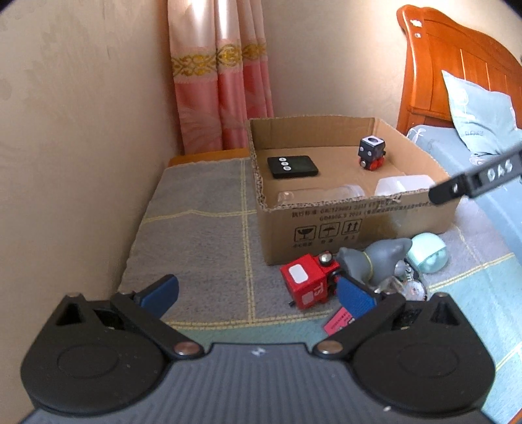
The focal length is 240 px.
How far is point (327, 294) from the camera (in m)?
0.202
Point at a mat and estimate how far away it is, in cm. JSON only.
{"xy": [202, 235], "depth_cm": 28.4}
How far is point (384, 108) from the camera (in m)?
1.037
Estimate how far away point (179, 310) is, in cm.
21.4
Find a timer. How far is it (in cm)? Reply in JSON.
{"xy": [293, 166], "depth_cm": 35.0}
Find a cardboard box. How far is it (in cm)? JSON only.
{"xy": [359, 222], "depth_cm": 22.1}
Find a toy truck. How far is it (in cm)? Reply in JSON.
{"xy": [308, 282], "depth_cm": 18.1}
